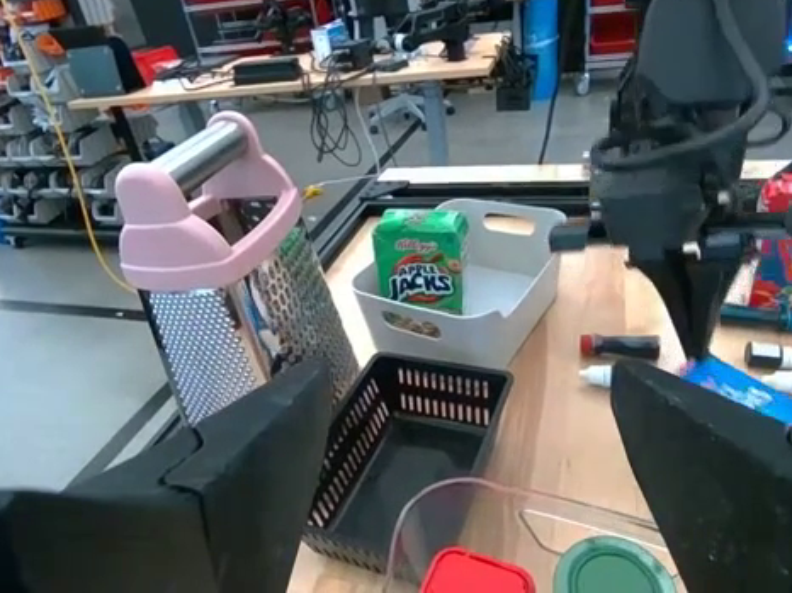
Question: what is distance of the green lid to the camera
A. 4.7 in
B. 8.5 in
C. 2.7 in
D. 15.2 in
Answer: B.

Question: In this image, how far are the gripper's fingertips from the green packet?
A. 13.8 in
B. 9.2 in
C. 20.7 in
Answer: A.

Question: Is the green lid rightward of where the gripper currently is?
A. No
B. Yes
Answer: B.

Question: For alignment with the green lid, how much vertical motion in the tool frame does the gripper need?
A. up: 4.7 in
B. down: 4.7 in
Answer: B.

